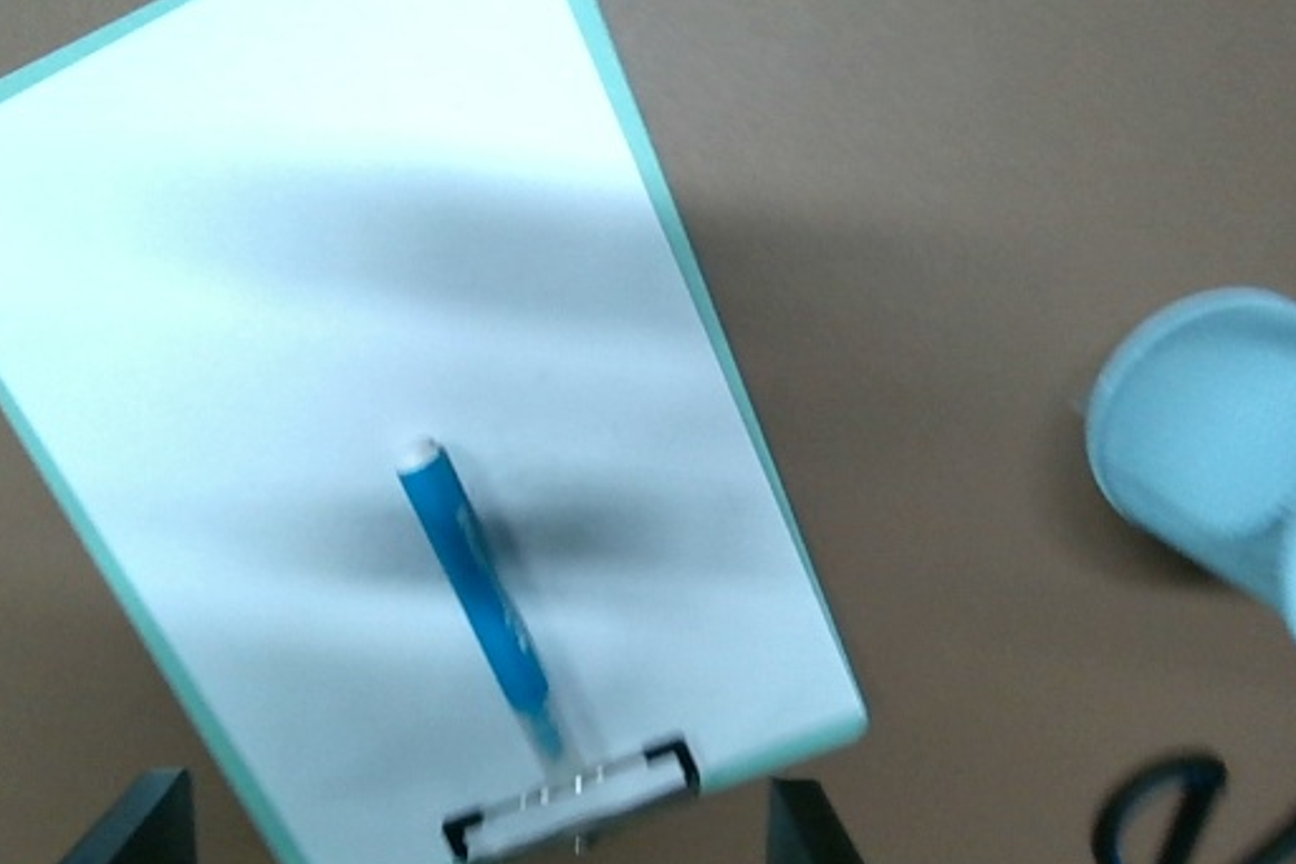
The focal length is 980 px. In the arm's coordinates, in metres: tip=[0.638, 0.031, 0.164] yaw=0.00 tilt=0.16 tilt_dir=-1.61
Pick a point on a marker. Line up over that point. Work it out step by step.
Marker: pixel (478, 594)
Where the gripper would land: (518, 493)
Error right in the picture: about -0.014 m
Error up in the picture: about -0.031 m
Picture right, in the arm's axes = (cos(yaw), sin(yaw)) = (cos(0.00), sin(0.00)) = (1.000, 0.000)
Picture up, in the arm's axes = (-sin(yaw), cos(yaw)) = (0.000, 1.000)
Move = error right * picture right + error up * picture up = -0.014 * (1.000, 0.000) + (-0.031) * (0.000, 1.000) = (-0.014, -0.031) m
Goal = tip + move = (0.638, 0.031) + (-0.014, -0.031) = (0.624, 0.000) m
Distance to move = sqrt((-0.014)^2 + (-0.031)^2) = 0.034 m
Lined up already (within 0.02 m)? 0.034 >= 0.02, so no
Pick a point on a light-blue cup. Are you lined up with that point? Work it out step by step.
Light-blue cup: pixel (1244, 443)
Where the gripper would land: (518, 493)
Error right in the picture: about 0.235 m
Error up in the picture: about 0.015 m
Picture right, in the arm's axes = (cos(yaw), sin(yaw)) = (cos(0.00), sin(0.00)) = (1.000, 0.000)
Picture up, in the arm's axes = (-sin(yaw), cos(yaw)) = (0.000, 1.000)
Move = error right * picture right + error up * picture up = 0.235 * (1.000, 0.000) + 0.015 * (0.000, 1.000) = (0.235, 0.015) m
Goal = tip + move = (0.638, 0.031) + (0.235, 0.015) = (0.873, 0.046) m
Distance to move = sqrt(0.235^2 + 0.015^2) = 0.235 m
Lined up (within 0.02 m)? 0.235 >= 0.02, so no
